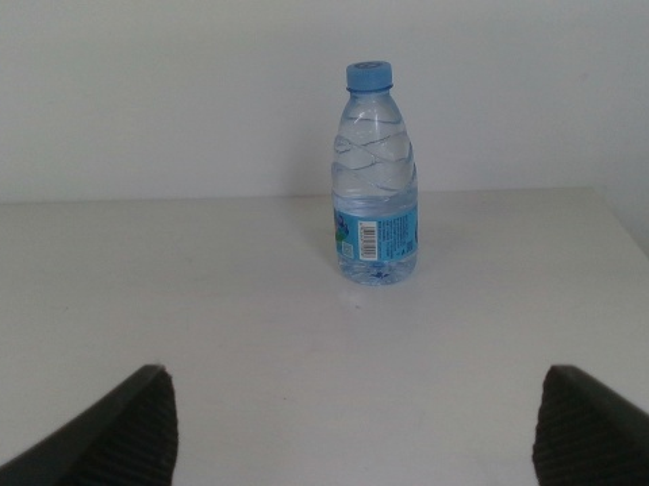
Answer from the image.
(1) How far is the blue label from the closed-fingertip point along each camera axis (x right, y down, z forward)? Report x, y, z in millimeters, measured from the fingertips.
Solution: (29, -35, 348)
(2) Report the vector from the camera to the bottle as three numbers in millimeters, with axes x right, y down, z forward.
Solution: (37, -39, 453)
